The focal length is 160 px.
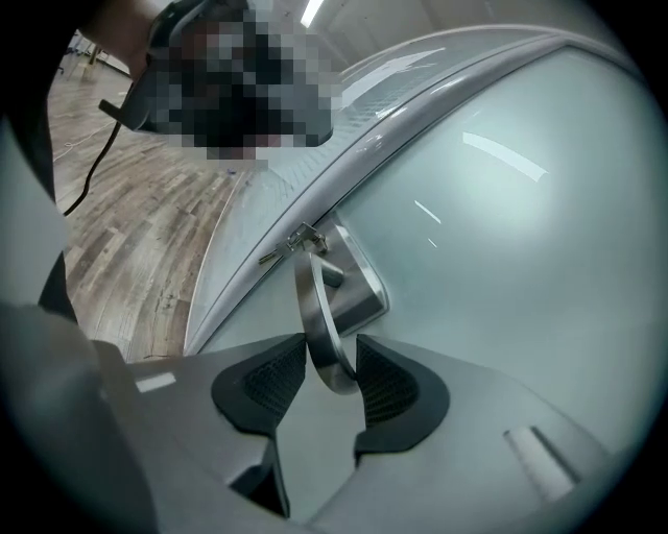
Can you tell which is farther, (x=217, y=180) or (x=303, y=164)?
(x=217, y=180)

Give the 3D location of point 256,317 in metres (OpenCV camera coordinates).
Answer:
(-0.144, 0.106, 0.261)

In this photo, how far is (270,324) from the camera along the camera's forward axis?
0.229 meters

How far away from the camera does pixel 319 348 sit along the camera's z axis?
9.4 cm

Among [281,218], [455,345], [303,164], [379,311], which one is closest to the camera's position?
[455,345]

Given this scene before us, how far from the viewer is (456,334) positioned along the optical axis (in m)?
0.092

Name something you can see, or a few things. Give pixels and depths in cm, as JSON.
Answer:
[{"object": "lever", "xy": [318, 312], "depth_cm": 9.7}]

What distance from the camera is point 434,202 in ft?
0.464

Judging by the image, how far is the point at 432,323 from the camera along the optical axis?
0.351ft

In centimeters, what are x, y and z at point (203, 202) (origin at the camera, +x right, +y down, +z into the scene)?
(-144.2, -62.5, 136.7)

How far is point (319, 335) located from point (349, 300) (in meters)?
0.058

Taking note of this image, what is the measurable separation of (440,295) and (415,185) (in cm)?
12.9

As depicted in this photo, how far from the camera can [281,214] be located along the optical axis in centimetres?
24.8

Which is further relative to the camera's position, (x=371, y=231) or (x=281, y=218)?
(x=281, y=218)

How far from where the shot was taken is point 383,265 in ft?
0.513

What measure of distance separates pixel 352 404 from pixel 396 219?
0.194m

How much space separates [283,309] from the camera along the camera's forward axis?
22.2cm

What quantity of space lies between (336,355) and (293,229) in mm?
191
